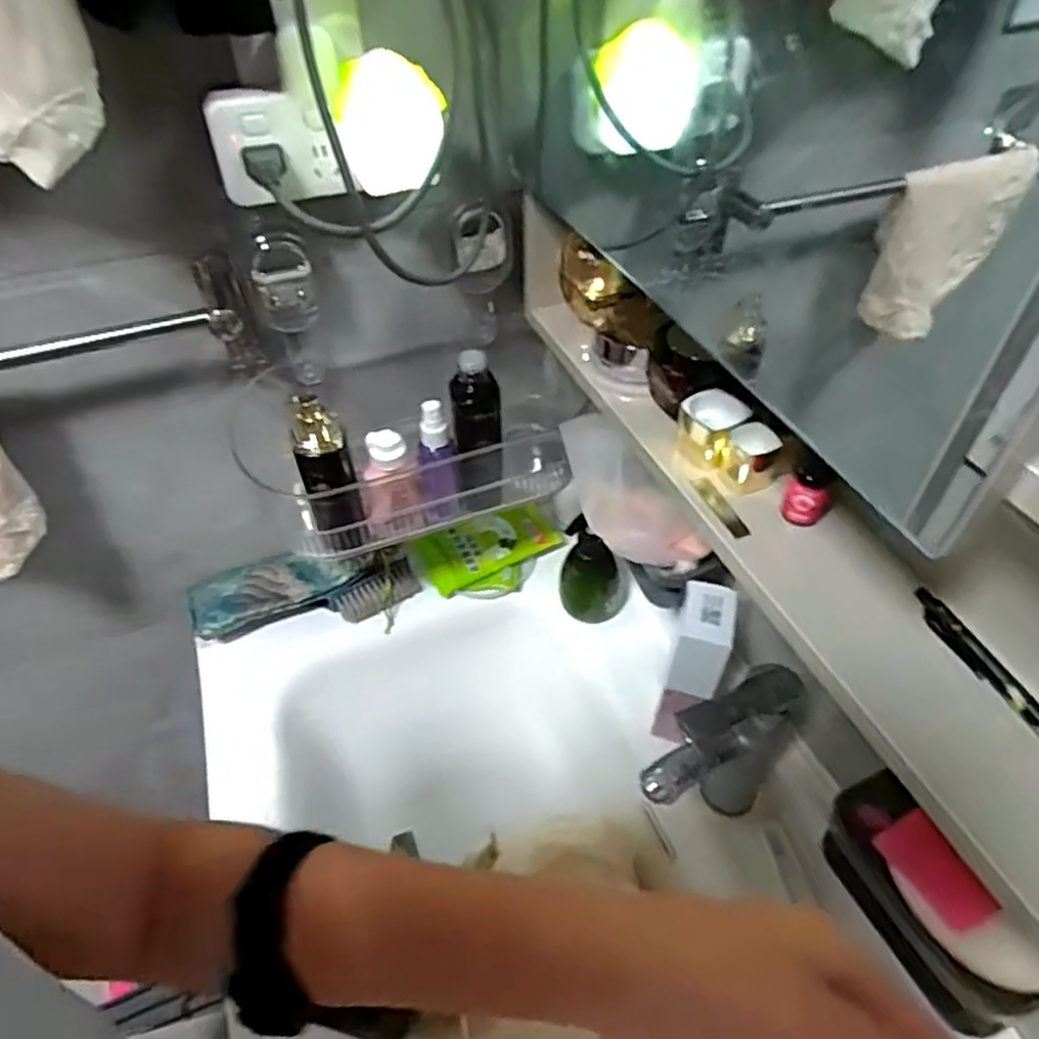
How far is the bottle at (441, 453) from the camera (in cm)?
58.8
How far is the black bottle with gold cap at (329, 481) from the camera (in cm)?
56.2
